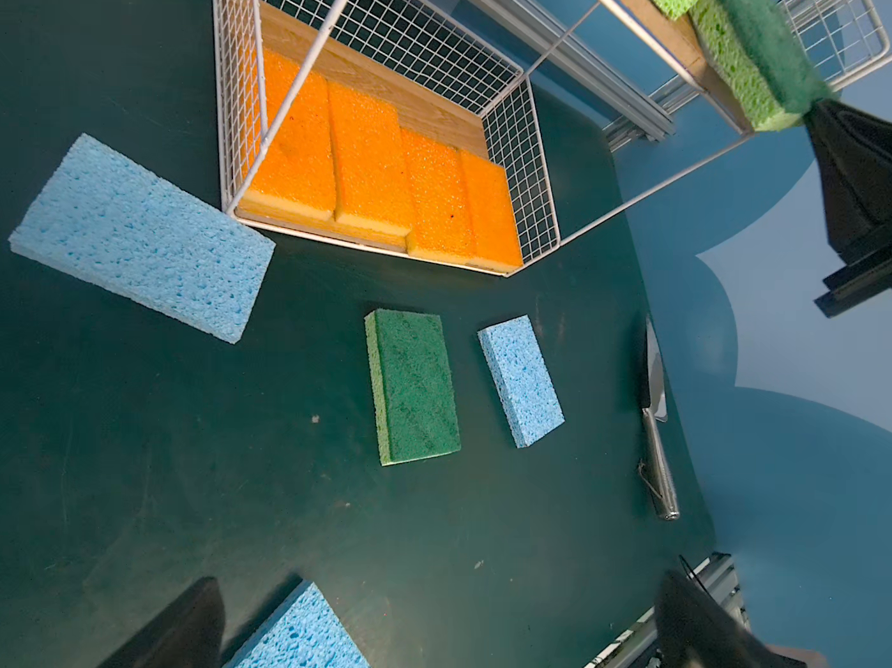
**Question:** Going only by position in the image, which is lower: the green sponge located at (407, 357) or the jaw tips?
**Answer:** the jaw tips

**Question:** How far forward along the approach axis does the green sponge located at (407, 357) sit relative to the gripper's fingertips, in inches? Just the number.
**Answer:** 9.4

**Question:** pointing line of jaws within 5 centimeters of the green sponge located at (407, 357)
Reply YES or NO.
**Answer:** NO

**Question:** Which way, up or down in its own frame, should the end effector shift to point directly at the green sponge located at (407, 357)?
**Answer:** down

